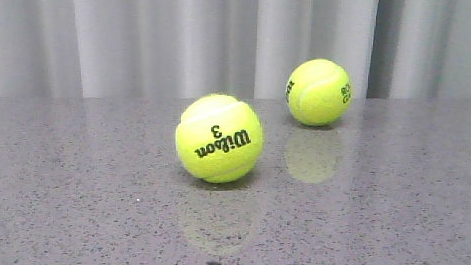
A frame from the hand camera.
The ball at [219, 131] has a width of 0.066 m.
